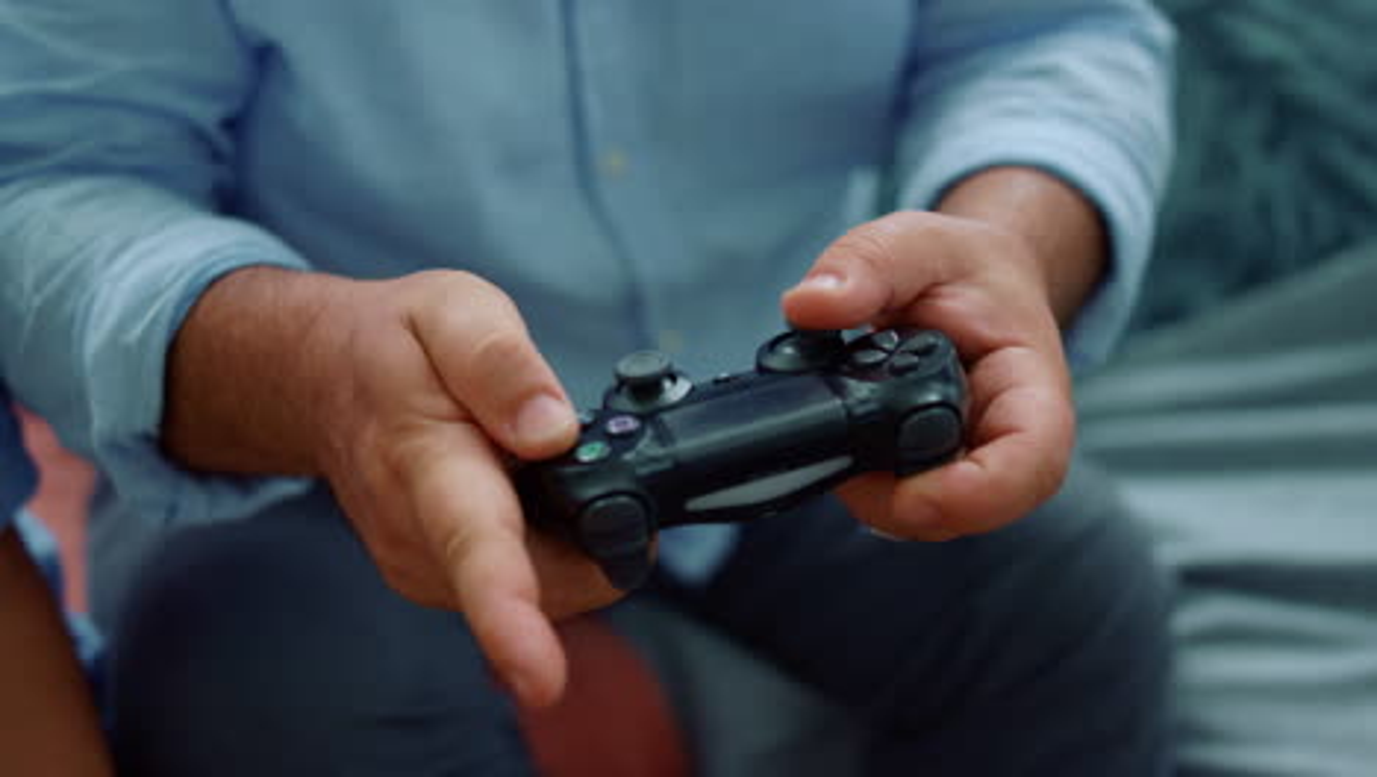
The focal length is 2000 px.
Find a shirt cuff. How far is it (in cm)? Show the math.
Position in the image: (145, 363)
Edges: (157, 525), (178, 228)
Span in pixels = √((178 − 157)² + (525 − 228)²) = 298 px
Physical span ≈ 10.6 cm
Depth = focal length × physical span / span in pixels = 2000 × 10.6 / 298 = 71.1 cm
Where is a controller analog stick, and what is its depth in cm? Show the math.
Position in the image: (801, 351)
Edges: (757, 360), (842, 342)
Span in pixels = √((842 − 757)² + (360 − 342)²) = 87 px
Physical span ≈ 2.9 cm
Depth = focal length × physical span / span in pixels = 2000 × 2.9 / 87 = 66.7 cm
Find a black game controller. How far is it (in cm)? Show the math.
Position in the image: (742, 437)
Edges: (525, 507), (960, 372)
Span in pixels = √((960 − 525)² + (507 − 372)²) = 455 px
Physical span ≈ 14.2 cm
Depth = focal length × physical span / span in pixels = 2000 × 14.2 / 455 = 62.4 cm
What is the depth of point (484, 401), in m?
0.605
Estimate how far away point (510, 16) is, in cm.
78.0
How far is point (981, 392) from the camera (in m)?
0.673
